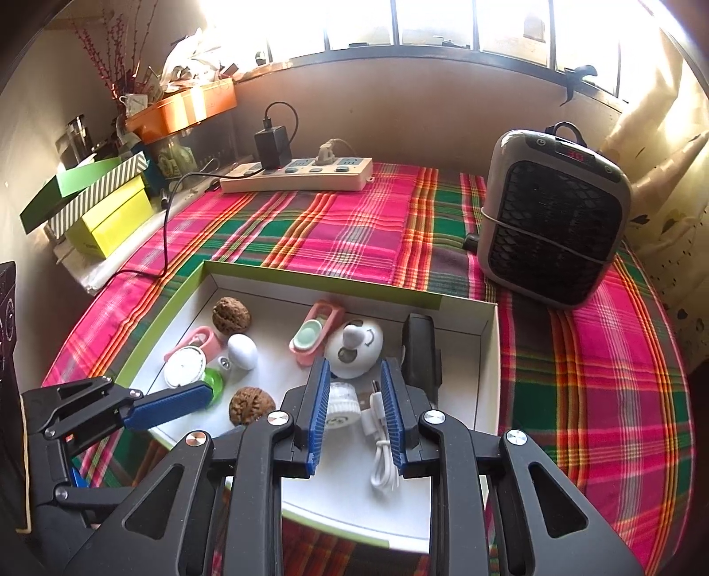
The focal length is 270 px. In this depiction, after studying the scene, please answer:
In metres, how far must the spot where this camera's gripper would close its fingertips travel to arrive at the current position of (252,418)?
0.066

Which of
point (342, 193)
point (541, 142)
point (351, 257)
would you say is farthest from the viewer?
point (342, 193)

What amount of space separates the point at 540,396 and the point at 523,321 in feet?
0.215

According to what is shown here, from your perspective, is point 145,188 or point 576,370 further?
point 145,188

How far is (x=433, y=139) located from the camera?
16.40 inches

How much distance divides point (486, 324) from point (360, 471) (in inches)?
4.85

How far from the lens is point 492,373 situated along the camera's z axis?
0.135 meters

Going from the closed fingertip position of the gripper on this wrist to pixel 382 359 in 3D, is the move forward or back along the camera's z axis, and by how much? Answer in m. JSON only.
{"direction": "forward", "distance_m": 0.050}

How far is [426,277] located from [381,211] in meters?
0.122

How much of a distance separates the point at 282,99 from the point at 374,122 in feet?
0.680

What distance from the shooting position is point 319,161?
0.369 meters

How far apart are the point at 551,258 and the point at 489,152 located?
33.3 cm

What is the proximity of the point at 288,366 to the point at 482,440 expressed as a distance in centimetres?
14.0

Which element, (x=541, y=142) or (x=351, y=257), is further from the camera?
(x=351, y=257)

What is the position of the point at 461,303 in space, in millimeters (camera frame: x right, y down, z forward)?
(70, 4, 165)

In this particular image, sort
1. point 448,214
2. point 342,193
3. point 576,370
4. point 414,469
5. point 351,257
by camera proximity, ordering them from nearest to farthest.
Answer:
1. point 414,469
2. point 576,370
3. point 351,257
4. point 448,214
5. point 342,193

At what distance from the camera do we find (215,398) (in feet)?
0.532

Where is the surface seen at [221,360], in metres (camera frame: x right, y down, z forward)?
(-0.094, 0.045, 0.178)

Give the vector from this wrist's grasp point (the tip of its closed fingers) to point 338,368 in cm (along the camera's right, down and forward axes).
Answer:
(-1.0, 0.7, 3.3)

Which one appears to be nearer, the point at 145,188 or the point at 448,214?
the point at 448,214

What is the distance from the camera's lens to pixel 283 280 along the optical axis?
203 mm

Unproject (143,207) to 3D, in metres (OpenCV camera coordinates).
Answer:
(-0.406, -0.175, 0.395)

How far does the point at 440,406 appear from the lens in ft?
0.497

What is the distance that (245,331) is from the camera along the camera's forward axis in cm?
20.1

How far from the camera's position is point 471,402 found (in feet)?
0.491

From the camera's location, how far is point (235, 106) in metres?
0.462

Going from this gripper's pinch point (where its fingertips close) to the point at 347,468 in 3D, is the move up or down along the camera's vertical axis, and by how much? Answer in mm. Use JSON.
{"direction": "down", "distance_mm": 60}
